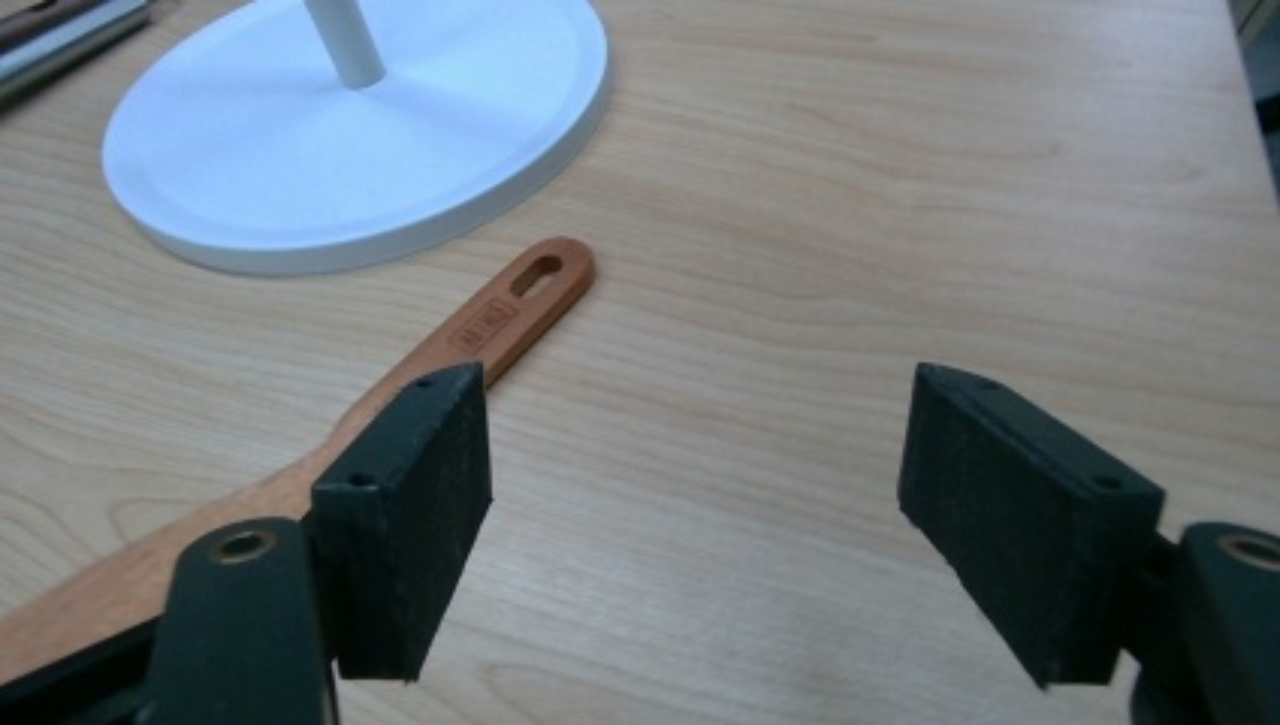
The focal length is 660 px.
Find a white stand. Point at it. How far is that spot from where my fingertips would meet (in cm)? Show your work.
Where the fingertips would meet: at (690, 400), depth ≈ 11.2 cm
White stand: at (330, 134), depth ≈ 25.4 cm
Ahead = object depth - fingertip depth = 25.4 - 11.2 = 14.2 cm
Right of the fingertips ≈ -12.8 cm
Down from the fingertips ≈ -9.5 cm
Distance = sqrt(ahead^2 + right^2 + down^2) = sqrt(14.2^2 + (-12.8)^2 + (-9.5)^2) = 21.3 cm
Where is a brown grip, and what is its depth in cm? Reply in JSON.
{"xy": [110, 596], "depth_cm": 15.5}
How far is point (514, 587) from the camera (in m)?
0.156
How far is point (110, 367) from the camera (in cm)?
20.6
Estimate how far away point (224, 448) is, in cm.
18.5
